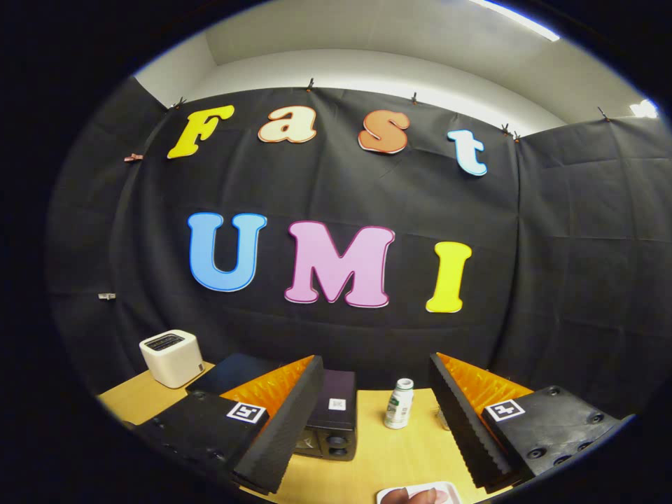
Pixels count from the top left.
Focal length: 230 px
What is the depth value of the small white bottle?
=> 39.2 cm
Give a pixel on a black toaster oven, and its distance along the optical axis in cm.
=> (334, 413), 30.0 cm
